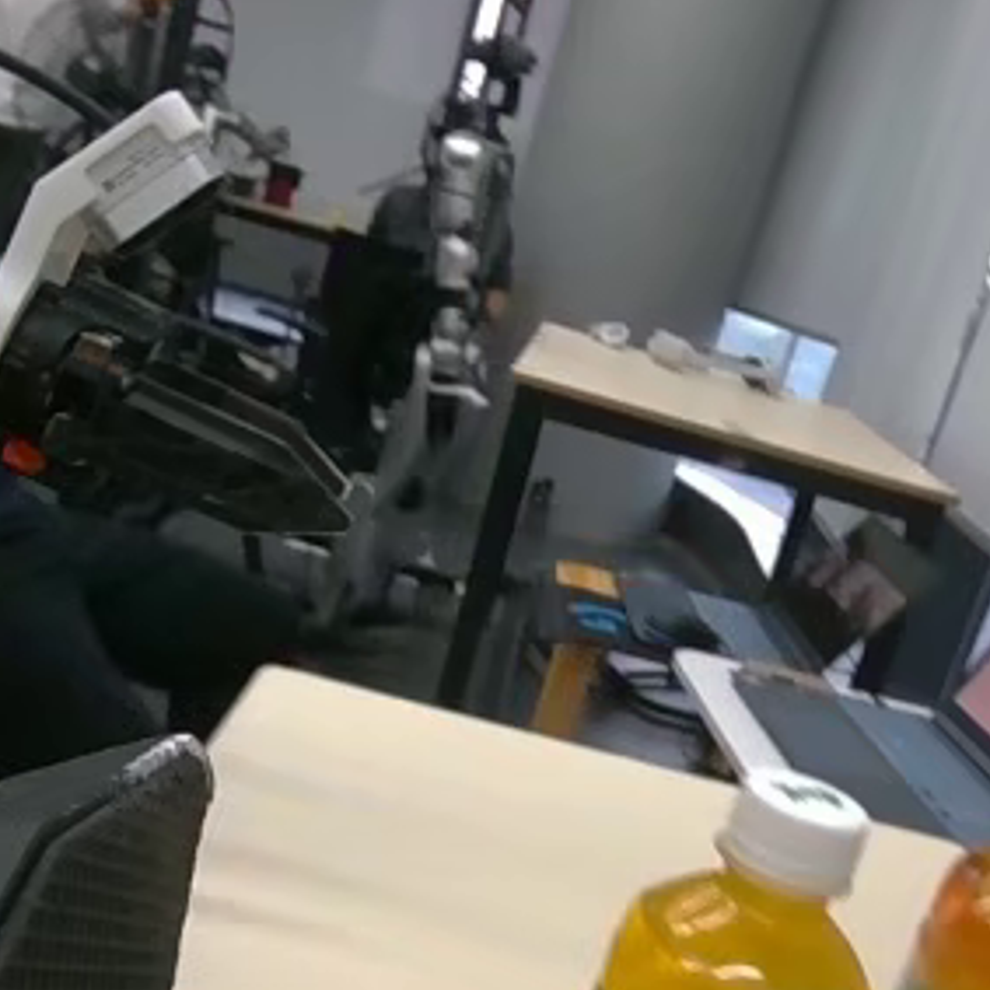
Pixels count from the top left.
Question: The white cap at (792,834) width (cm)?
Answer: 2.9 cm

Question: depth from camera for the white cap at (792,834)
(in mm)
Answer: 295 mm

